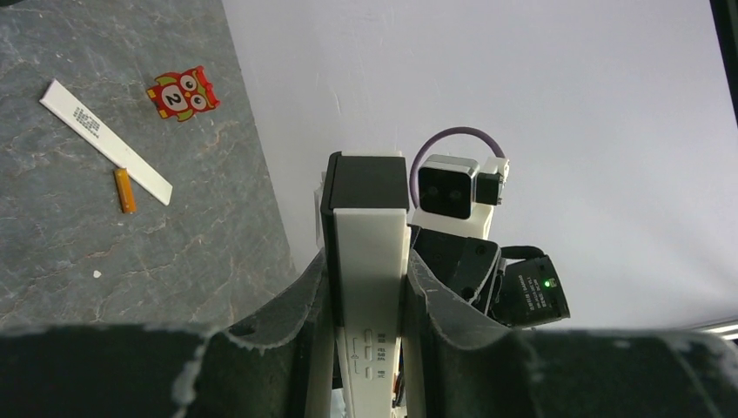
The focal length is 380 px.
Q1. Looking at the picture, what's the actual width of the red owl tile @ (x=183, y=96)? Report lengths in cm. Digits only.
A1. 7.0

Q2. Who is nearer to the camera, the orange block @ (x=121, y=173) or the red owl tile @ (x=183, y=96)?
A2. orange block

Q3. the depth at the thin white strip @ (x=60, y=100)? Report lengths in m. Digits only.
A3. 0.308

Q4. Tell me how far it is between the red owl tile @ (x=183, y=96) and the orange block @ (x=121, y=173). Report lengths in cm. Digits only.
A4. 13.0

